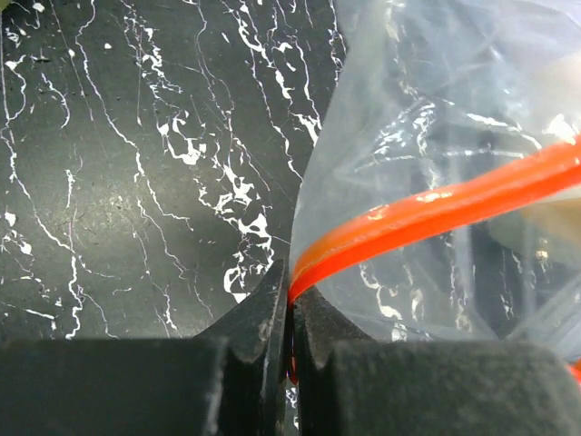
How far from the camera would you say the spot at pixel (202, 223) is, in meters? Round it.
0.33m
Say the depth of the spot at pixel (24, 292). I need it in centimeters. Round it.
26cm
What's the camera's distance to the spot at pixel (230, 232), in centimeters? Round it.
34cm
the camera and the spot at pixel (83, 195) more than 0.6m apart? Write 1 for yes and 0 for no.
0
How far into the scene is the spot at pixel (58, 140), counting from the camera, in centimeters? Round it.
28cm
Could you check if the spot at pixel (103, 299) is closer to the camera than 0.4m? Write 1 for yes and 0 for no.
1
